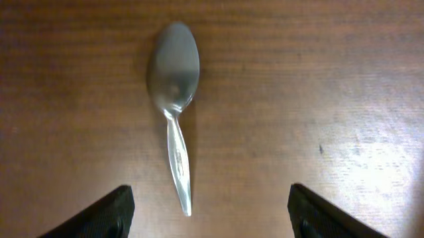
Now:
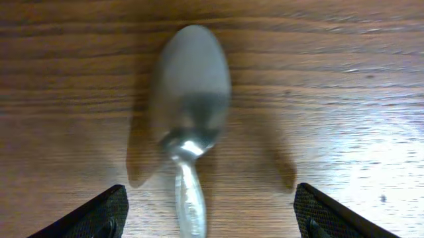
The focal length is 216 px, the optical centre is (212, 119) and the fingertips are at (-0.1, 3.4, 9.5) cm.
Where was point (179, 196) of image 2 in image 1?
[170, 143]
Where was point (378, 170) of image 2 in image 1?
[315, 128]
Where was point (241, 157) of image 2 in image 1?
[214, 117]
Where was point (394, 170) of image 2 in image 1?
[326, 129]
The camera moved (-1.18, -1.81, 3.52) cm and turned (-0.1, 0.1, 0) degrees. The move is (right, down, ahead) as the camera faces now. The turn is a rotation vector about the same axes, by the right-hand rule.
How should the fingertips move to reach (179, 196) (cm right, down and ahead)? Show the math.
In image 1: (170, 143)
Lens distortion: small
With the camera's turn undone = (170, 143) rotated by (0.1, -0.1, 0) degrees = (170, 143)
Disparity in y = 143 - 196 = -53 px
Pixels from centre = 143 - 119 = 24 px
Depth = (focal length · move down - pixels from centre · move ahead) / disparity = (216 · (-1.81) - 24 · 3.52) / (-53) = (-390.96 - 84.48) / (-53) = -475.44 / (-53) = 9.0 cm
Right of the camera = (x - centre x) · depth / focal length = (179 - 212) · 9.0 / 216 = -1.4 cm
Down from the camera = (y - centre y) · depth / focal length = (196 - 119) · 9.0 / 216 = 3.2 cm
Offset = (right, down, depth) - fingertips = (-1.4, 3.2, 9.0) - (-0.1, 3.4, 9.5) = (-1.3, -0.2, -0.5) cm
Between the fingers? yes
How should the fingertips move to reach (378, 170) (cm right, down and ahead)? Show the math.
In image 1: (315, 128)
Lens distortion: small
With the camera's turn undone = (315, 128) rotated by (0.1, -0.1, 0) degrees = (315, 128)
Disparity in x = 315 - 378 = -63 px
Pixels from centre = 315 - 212 = 103 px
Depth = (focal length · move right - pixels from centre · move ahead) / disparity = (216 · (-1.18) - 103 · 3.52) / (-63) = (-254.88 - 362.56) / (-63) = -617.44 / (-63) = 9.8 cm
Right of the camera ≈ 7.7 cm
Down from the camera ≈ 2.3 cm
Offset = (right, down, depth) - fingertips = (7.7, 2.3, 9.8) - (-0.1, 3.4, 9.5) = (7.8, -1.1, 0.3) cm
Between the fingers? no
